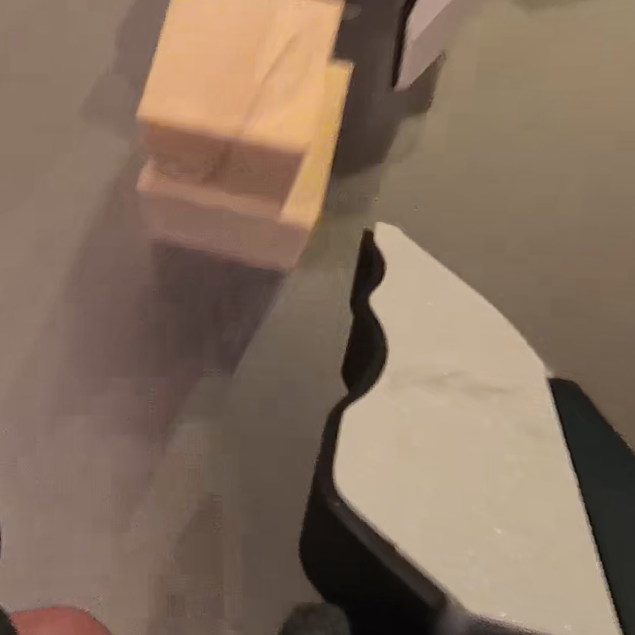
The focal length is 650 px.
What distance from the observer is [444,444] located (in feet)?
0.278

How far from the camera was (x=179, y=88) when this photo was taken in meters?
0.139

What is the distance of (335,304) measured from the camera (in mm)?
230

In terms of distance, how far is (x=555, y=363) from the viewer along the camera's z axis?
0.240 m

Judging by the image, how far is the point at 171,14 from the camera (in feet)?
0.467

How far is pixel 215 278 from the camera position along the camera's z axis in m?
0.223
